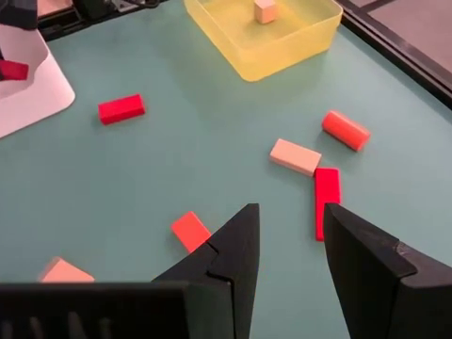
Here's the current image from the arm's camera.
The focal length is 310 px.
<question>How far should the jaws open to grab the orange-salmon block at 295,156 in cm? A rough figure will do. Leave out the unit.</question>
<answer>3</answer>
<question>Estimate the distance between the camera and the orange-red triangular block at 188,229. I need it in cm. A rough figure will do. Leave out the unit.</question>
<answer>35</answer>
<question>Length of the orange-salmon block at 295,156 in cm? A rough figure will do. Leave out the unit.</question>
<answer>6</answer>
